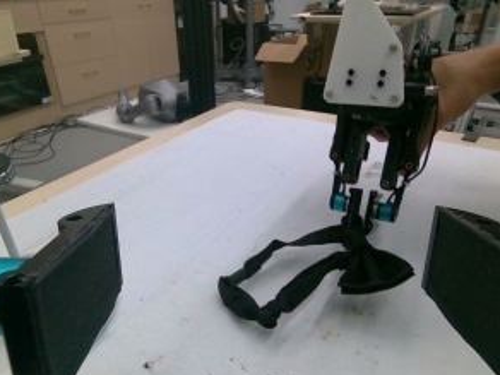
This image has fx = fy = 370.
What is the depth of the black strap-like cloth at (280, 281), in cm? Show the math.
Actual span ~ 12.3 cm
Endpoints: (222, 301), (376, 249)
Span in pixels = sqrt((376 - 222)**2 + (301 - 249)**2) = 163 px
Distance = focal length * actual span / span in pixels = 370 * 12.3 / 163 = 27.9 cm
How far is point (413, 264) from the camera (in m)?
0.299
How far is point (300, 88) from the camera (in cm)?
220.3
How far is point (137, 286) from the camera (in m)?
0.285
